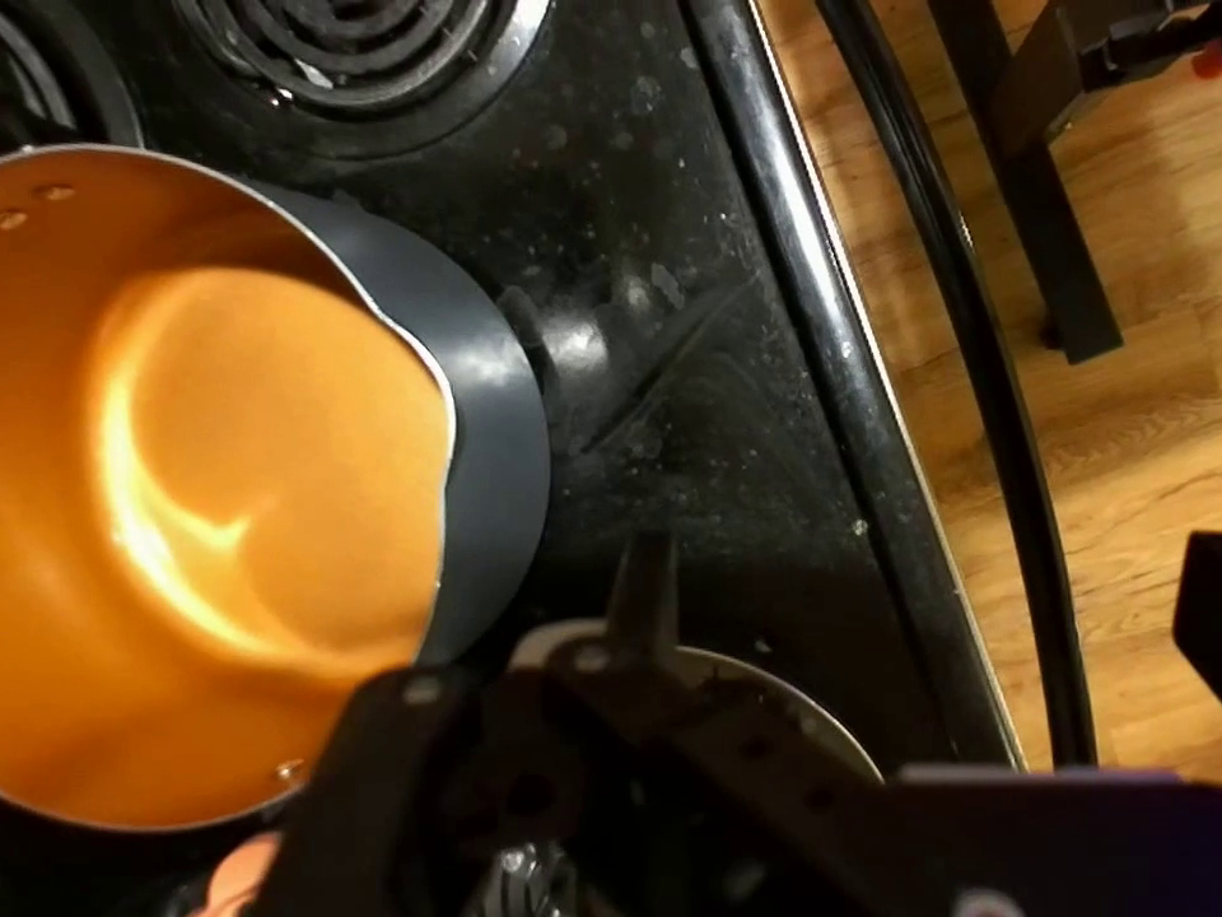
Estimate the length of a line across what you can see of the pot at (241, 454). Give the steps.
Real span: about 23.9 cm
Opposite edges: (238, 180), (238, 814)
Span in pixels = 814 - 180 = 634 px
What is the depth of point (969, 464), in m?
1.295
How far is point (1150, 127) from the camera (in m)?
1.234
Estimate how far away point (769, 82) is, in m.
0.391
